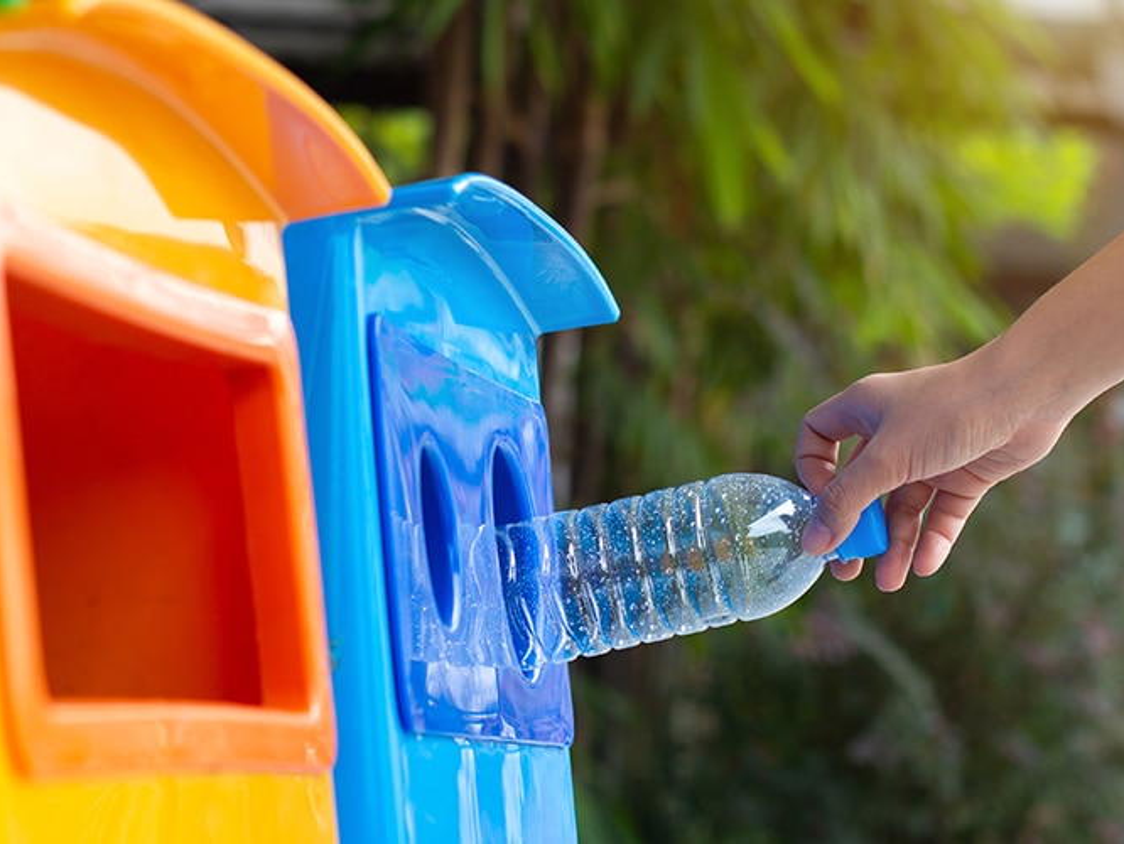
Input: So how far away from us is the orange bin opening near (144, 513) in this picture in m?
Output: 1.28 m
Input: Estimate how far from the lens the plastic bottle near (662, 564) is. (in m)
Output: 1.52 m
Input: How wide do my fingers need to spread to hold the plastic bottle near (662, 564) in m?
Output: 0.07 m
